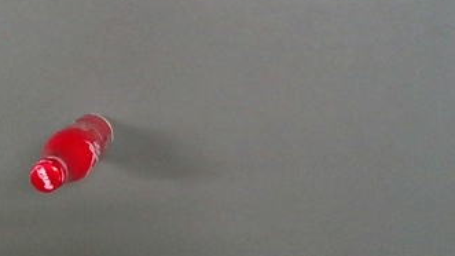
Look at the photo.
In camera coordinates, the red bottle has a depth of 19in.
